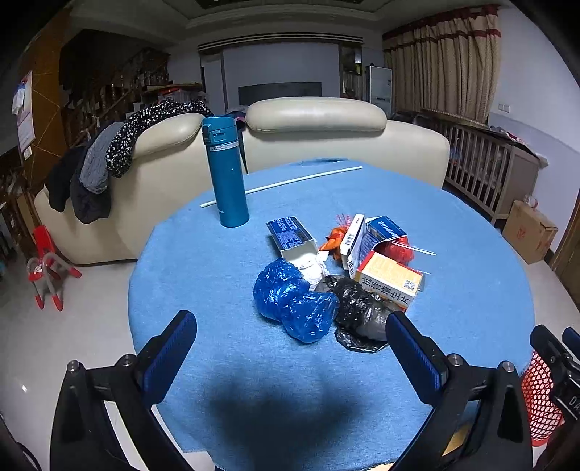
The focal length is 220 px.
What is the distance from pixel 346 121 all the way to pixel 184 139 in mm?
591

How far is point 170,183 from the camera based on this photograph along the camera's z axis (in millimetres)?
789

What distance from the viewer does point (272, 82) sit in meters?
3.474

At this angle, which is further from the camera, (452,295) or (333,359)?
(452,295)

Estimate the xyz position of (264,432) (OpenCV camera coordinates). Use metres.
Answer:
(-0.023, 0.172, 0.153)

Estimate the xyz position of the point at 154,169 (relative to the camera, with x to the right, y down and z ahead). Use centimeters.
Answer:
(-54.9, -32.0, 74.3)

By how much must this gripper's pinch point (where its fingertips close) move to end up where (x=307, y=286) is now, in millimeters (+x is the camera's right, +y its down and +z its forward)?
(20, 7, 105)

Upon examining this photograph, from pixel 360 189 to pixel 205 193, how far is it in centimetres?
43.8

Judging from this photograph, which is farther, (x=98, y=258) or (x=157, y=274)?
(x=98, y=258)

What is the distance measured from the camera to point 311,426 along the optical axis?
15.7 centimetres

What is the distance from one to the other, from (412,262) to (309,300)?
0.217 metres

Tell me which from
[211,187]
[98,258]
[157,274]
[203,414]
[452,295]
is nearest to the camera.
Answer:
[203,414]

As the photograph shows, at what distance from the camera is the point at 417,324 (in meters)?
0.237

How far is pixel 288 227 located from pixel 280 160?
51.3cm

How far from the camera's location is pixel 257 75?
3364 mm

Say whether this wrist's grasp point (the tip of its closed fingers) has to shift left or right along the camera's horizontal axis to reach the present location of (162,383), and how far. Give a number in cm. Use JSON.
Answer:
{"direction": "left", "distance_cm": 4.8}

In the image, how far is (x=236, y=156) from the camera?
37.9 cm

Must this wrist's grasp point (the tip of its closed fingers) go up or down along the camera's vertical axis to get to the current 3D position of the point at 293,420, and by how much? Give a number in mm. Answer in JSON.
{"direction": "down", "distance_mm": 128}

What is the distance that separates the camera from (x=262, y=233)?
0.418m

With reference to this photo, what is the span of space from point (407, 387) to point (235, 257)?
0.316 meters

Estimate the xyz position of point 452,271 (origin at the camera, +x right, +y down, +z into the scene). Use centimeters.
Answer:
(27.7, 4.1, 30.1)

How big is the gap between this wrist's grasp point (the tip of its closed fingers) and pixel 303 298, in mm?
92

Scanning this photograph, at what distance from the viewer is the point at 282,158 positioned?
0.775 metres

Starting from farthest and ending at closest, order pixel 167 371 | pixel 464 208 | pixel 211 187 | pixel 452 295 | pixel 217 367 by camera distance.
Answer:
1. pixel 211 187
2. pixel 464 208
3. pixel 452 295
4. pixel 217 367
5. pixel 167 371

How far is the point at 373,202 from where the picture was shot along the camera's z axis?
0.505 m

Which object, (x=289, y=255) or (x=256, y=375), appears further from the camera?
(x=289, y=255)

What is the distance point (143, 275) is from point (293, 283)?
0.928ft
